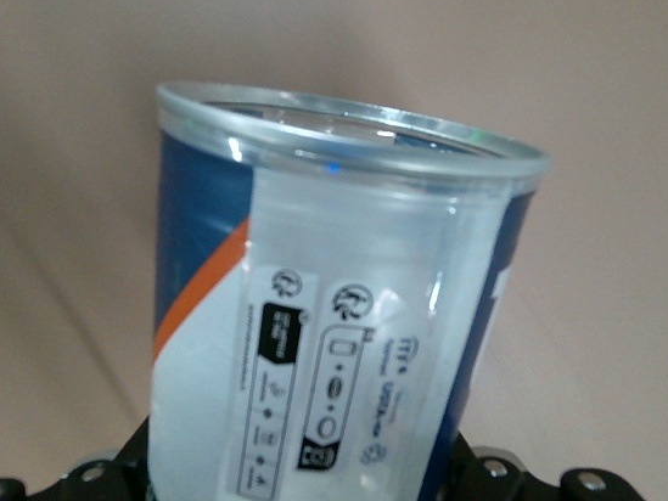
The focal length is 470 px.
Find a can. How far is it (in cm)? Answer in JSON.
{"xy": [336, 241], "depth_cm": 8.4}
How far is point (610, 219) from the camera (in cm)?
21.8
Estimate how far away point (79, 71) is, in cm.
22.8
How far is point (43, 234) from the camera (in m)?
0.239
